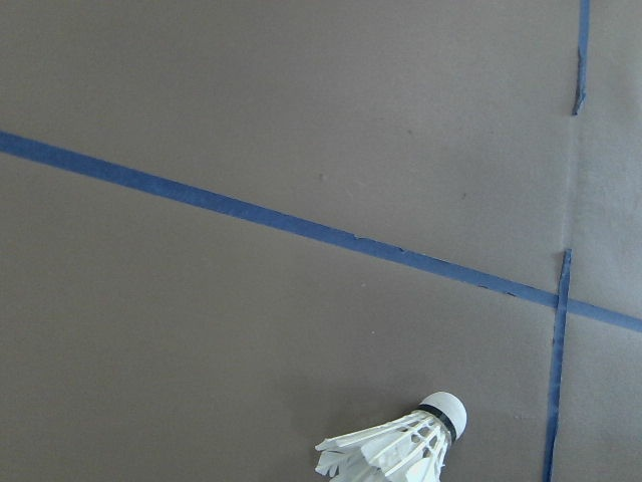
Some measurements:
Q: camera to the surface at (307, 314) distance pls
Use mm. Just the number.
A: 269
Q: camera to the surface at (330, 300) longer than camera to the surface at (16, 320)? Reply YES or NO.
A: YES
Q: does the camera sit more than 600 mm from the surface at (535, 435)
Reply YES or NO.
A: NO
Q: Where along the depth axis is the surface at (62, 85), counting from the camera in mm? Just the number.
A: 235
